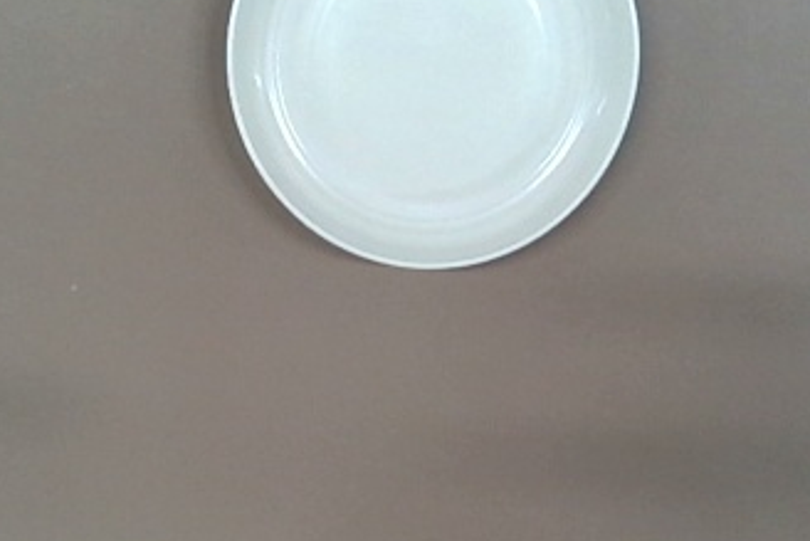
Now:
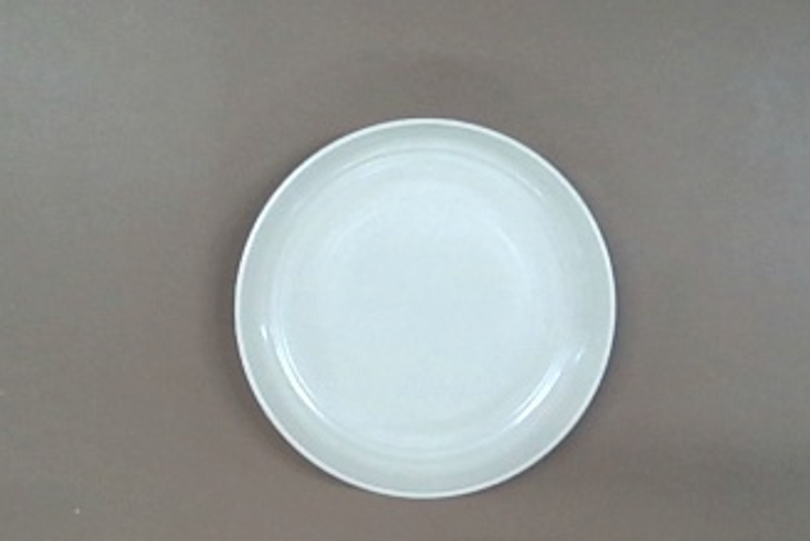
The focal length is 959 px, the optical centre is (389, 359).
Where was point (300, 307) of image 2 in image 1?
[297, 63]
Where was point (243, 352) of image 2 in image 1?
[237, 110]
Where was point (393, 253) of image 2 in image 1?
[398, 0]
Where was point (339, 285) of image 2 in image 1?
[339, 37]
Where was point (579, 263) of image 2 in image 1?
[601, 9]
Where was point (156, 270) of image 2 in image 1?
[141, 23]
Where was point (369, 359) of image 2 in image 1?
[372, 120]
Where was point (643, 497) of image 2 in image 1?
[661, 269]
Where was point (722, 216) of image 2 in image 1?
out of view
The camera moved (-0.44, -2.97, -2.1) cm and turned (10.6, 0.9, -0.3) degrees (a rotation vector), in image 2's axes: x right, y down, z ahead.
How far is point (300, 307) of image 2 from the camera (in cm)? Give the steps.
Same point in image 1: (297, 63)
Lens distortion: small
Without the rotation = (297, 63) rotated by (-10.6, -0.9, 0.3) degrees = (287, 248)
Disparity in y = 248 - 307 = -59 px
Pixels from centre = 248 - 359 = -111 px
Depth = (focal length * move down - pixels from centre * move ahead) / disparity = (959 * (-2.97) - (-111) * (-2.1)) / (-59) = (-2848.23 - 233.1) / (-59) = -3081.33 / (-59) = 52.2 cm
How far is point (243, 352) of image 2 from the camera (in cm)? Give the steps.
Same point in image 1: (237, 110)
Lens distortion: small
Without the rotation = (237, 110) rotated by (-10.6, -0.9, 0.3) degrees = (227, 292)
Disparity in y = 292 - 352 = -60 px
Pixels from centre = 292 - 359 = -67 px
Depth = (focal length * move down - pixels from centre * move ahead) / disparity = (959 * (-2.97) - (-67) * (-2.1)) / (-60) = (-2848.23 - 140.7) / (-60) = -2988.93 / (-60) = 49.8 cm
